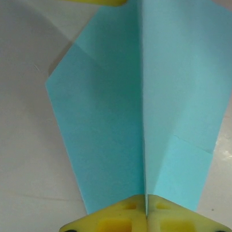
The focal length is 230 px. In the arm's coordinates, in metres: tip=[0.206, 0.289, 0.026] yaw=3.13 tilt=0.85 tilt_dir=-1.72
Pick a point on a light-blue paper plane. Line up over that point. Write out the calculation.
Light-blue paper plane: at (150, 104)
Spot straight below the gripper: (141, 207)
Offset right in the picture ≈ 0.004 m
Offset up in the picture ≈ 0.054 m
Picture right, in the arm's axes = (cos(yaw), sin(yaw)) = (cos(3.13), sin(3.13)) = (-1.000, 0.012)
Picture up, in the arm's axes = (-sin(yaw), cos(yaw)) = (-0.012, -1.000)
Move = offset right * picture right + offset up * picture up = 0.004 * (-1.000, 0.012) + 0.054 * (-0.012, -1.000) = (-0.005, -0.054) m
Target = tip + move = (0.206, 0.289) + (-0.005, -0.054) = (0.201, 0.235) m
Distance to move = sqrt((-0.005)^2 + (-0.054)^2) = 0.054 m
Already lined up (within 0.02 m)? 0.054 >= 0.02, so no
